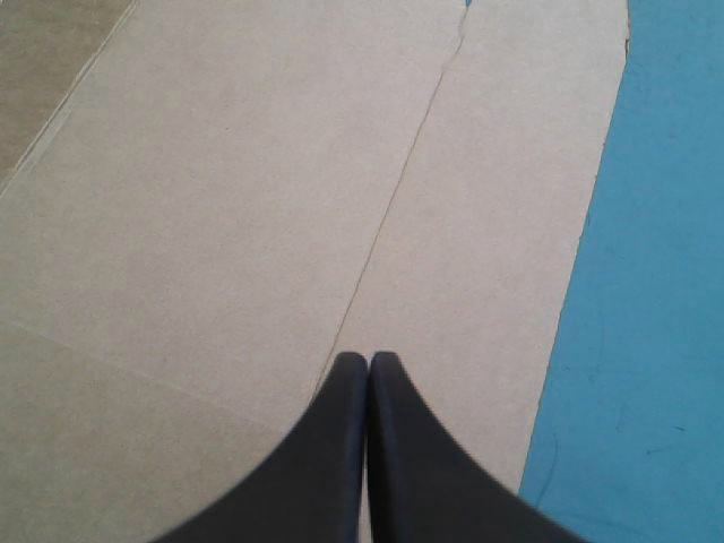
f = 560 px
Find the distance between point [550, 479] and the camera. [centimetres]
24.7 centimetres
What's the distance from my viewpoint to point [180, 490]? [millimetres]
242 millimetres
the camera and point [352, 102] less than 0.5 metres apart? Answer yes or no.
Yes
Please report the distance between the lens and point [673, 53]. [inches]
13.2 inches
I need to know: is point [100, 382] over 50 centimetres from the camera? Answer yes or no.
No
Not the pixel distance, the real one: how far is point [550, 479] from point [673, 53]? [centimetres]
25.6 centimetres
